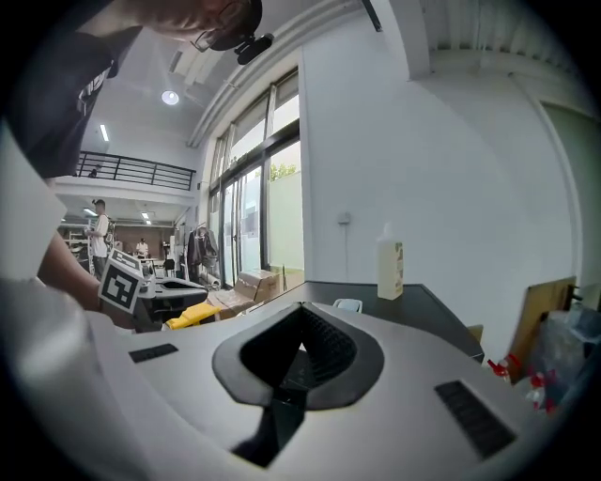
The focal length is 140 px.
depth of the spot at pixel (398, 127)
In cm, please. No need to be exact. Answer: 80 centimetres
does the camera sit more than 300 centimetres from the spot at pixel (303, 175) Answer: no
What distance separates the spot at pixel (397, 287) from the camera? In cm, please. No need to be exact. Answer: 44 centimetres
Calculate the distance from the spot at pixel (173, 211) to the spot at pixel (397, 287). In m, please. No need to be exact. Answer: 6.24 metres
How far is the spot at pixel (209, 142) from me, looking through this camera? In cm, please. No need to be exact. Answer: 359 centimetres
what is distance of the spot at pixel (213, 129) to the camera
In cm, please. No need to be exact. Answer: 334 centimetres
